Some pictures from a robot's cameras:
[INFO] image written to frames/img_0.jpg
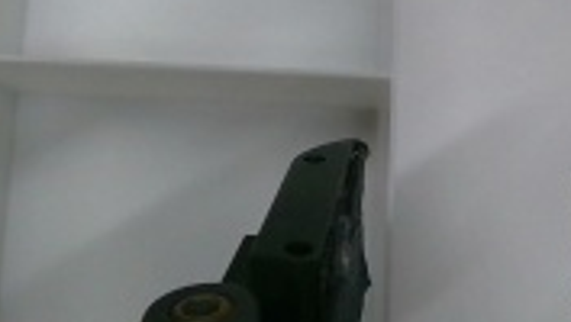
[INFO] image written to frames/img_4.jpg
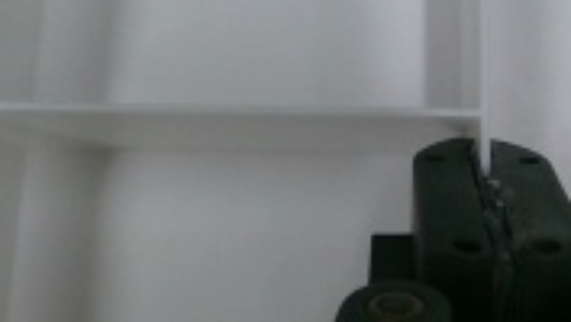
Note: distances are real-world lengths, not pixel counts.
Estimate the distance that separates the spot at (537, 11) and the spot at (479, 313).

~11.7 cm

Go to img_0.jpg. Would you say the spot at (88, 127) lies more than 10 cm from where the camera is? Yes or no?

Yes

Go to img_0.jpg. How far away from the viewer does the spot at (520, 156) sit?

~14.6 cm

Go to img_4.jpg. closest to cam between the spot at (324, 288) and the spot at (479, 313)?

The spot at (479, 313)

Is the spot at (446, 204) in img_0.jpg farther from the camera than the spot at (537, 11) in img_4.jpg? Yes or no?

No

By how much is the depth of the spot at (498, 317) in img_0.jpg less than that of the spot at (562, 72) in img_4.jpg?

2.6 cm

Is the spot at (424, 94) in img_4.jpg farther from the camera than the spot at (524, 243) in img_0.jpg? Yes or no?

Yes

